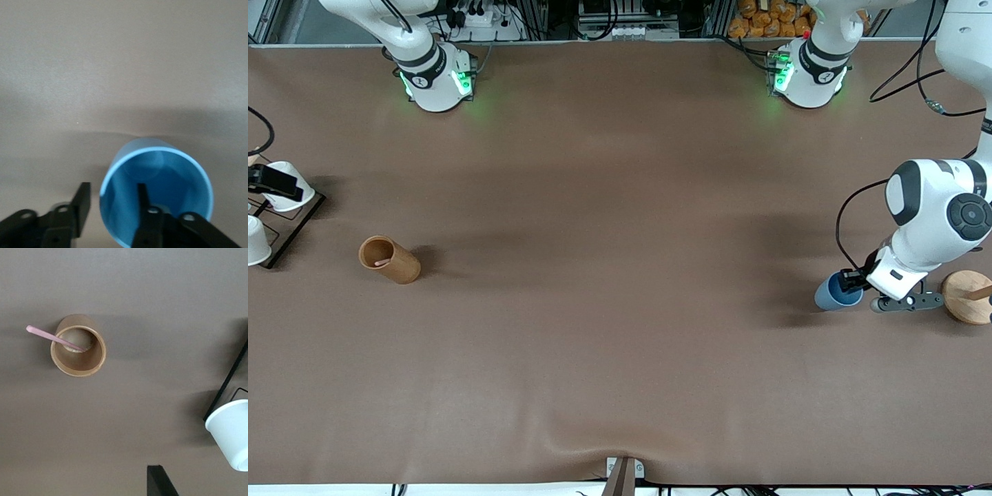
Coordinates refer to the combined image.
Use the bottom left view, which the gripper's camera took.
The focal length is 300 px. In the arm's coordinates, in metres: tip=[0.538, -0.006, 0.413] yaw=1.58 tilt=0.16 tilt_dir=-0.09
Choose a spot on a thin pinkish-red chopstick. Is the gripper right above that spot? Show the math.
Thin pinkish-red chopstick: at (53, 337)
Where the gripper would land: (74, 335)
Gap right in the image ≈ -0.027 m
Gap up in the image ≈ 0.019 m
Image right, in the arm's axes = (cos(yaw), sin(yaw)) = (cos(1.58), sin(1.58)) = (-0.009, 1.000)
Image up, in the arm's axes = (-sin(yaw), cos(yaw)) = (-1.000, -0.009)
Move = gap right × image right + gap up × image up = -0.027 × (-0.009, 1.000) + 0.019 × (-1.000, -0.009) = (-0.019, -0.027) m
Target = tip + move = (0.538, -0.006) + (-0.019, -0.027) = (0.519, -0.033) m
Distance to move = √((-0.019)² + (-0.027)²) = 0.033 m
Lined up (within 0.02 m)? 0.033 ≥ 0.02, so no
